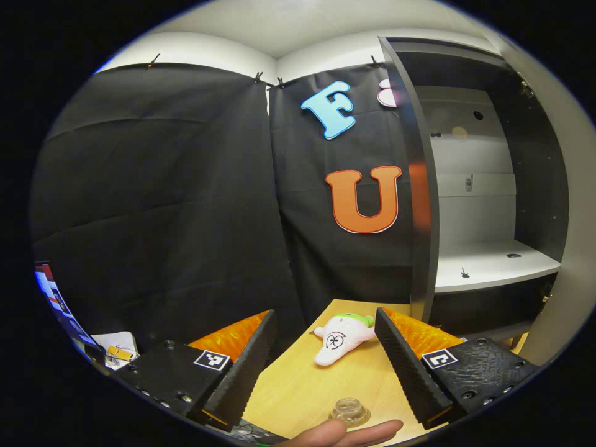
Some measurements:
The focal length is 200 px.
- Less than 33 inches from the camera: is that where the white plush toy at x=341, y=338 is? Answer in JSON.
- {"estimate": true}
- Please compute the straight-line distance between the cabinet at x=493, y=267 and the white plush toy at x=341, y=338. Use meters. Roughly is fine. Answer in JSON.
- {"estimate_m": 0.43}
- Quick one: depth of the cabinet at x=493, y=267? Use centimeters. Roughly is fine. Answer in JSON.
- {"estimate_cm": 23}
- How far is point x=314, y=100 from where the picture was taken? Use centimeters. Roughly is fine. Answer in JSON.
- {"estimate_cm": 77}
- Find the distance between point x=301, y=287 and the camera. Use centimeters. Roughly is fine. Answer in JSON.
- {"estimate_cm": 91}
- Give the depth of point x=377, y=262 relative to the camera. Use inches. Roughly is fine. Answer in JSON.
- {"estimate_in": 28}
